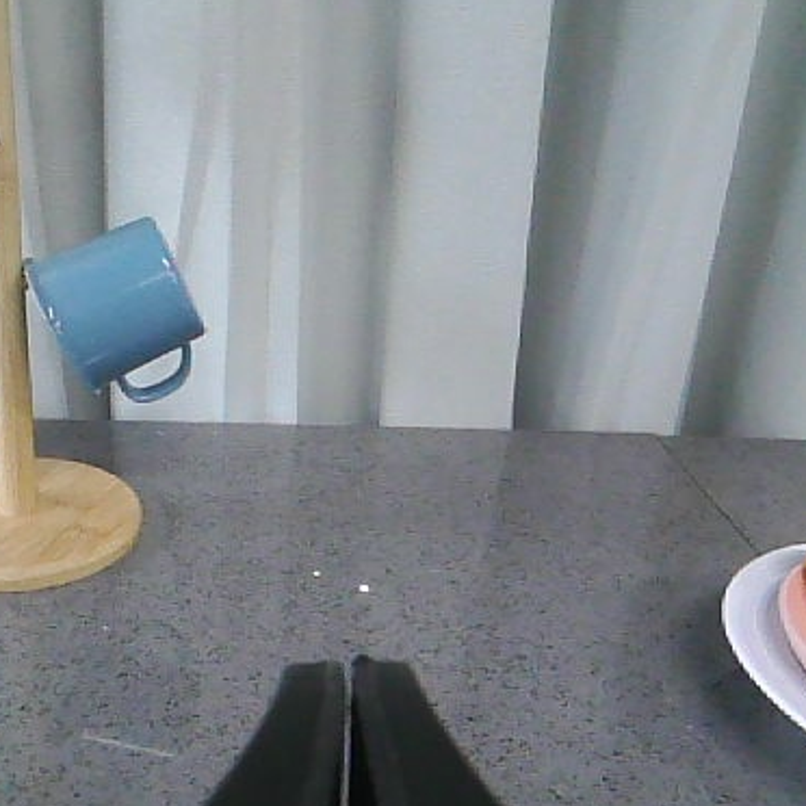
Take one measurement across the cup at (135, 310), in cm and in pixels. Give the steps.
True size ≈ 6.4 cm
Endpoints: (62, 343), (185, 288)
Size in pixels = √((185 − 62)² + (343 − 288)²) = 135 px
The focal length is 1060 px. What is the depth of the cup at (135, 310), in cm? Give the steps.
Distance = focal length × true size / size in pixels = 1060 × 6.4 / 135 = 50.3 cm
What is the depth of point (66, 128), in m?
0.668
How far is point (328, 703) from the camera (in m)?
0.101
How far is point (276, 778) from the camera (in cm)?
8.7
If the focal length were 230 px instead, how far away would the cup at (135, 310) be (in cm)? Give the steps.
Distance = focal length × true size / size in pixels = 230 × 6.4 / 135 = 10.9 cm
